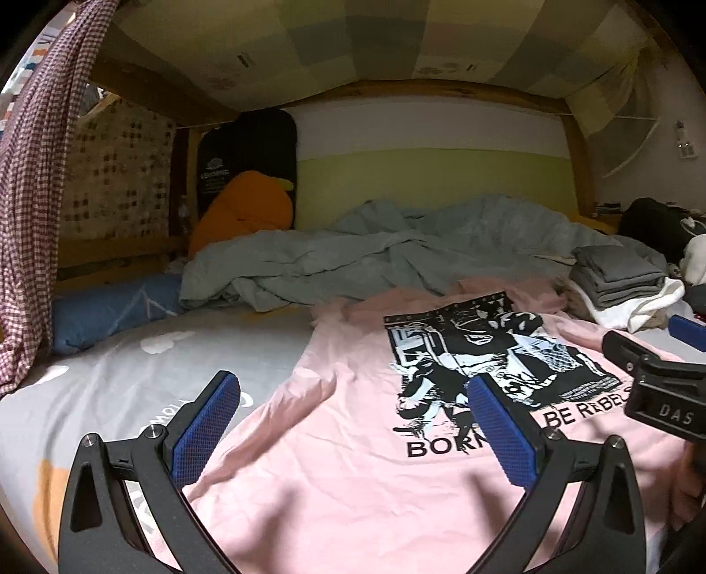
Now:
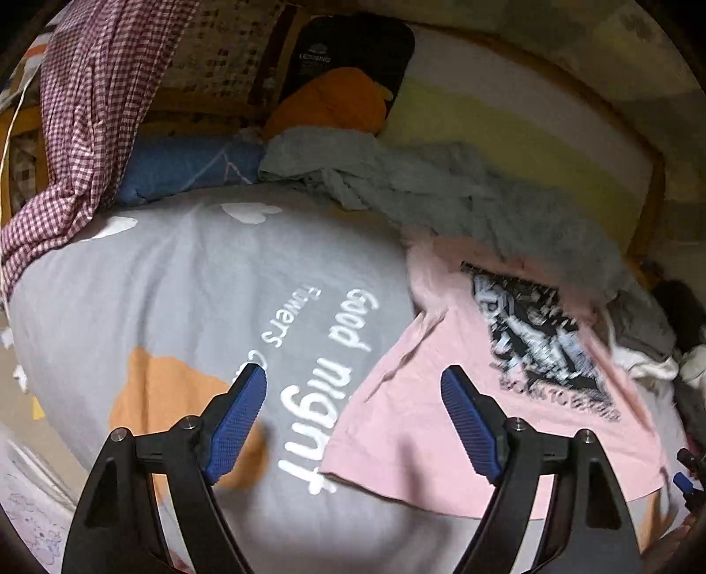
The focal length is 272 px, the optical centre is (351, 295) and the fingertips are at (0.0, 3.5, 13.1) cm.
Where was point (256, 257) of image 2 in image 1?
[148, 381]
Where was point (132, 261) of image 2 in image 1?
[54, 399]
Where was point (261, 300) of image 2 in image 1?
[134, 419]
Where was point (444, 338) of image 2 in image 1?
[325, 416]
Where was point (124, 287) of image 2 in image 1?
[44, 419]
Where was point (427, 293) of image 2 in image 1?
[308, 373]
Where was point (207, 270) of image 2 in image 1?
[103, 399]
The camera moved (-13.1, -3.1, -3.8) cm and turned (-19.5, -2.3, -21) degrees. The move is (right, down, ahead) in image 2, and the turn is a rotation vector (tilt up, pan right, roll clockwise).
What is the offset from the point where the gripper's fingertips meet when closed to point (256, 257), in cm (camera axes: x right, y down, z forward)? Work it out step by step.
Match in image 1: (148, 381)
Lens distortion: too large to triangulate
Depth ≈ 30.2 cm
Right of the camera ≈ -11.1 cm
Down from the camera ≈ -4.4 cm
From the fingertips = (right, down, depth) − fingertips = (-11.1, -4.4, 30.2) − (0.0, 3.5, 13.1) = (-11.1, -7.9, 17.1) cm
Would the fingertips close on that exact spot? no
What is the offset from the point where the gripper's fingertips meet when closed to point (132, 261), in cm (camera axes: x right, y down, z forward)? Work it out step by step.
Match in image 1: (54, 399)
Lens distortion: too large to triangulate
Depth ≈ 21.6 cm
Right of the camera ≈ -23.1 cm
Down from the camera ≈ -3.6 cm
From the fingertips = (right, down, depth) − fingertips = (-23.1, -3.6, 21.6) − (0.0, 3.5, 13.1) = (-23.1, -7.1, 8.5) cm
Would the fingertips close on that exact spot? no
